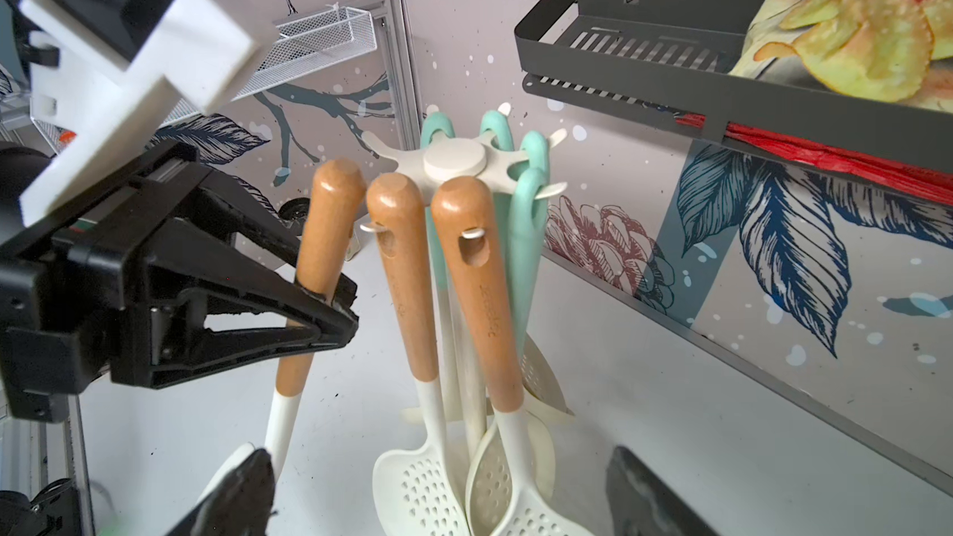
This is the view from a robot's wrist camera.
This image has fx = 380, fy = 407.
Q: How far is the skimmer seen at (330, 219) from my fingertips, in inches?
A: 3 in
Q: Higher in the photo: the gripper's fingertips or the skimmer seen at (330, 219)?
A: the skimmer seen at (330, 219)
